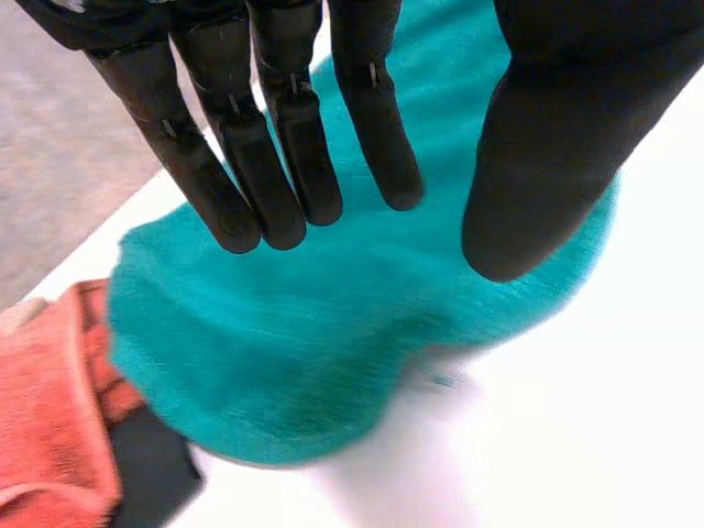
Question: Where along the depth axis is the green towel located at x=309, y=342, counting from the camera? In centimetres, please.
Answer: Around 25.2 cm.

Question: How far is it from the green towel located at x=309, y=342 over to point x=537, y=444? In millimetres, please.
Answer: Just about 132 mm.

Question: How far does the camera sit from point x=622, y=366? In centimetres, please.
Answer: The depth is 16.9 cm.

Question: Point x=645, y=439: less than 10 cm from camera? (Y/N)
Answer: N.

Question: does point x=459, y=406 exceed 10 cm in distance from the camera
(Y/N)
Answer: Y.

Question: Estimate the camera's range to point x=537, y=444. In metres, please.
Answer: Point x=537, y=444 sits about 0.166 m away.

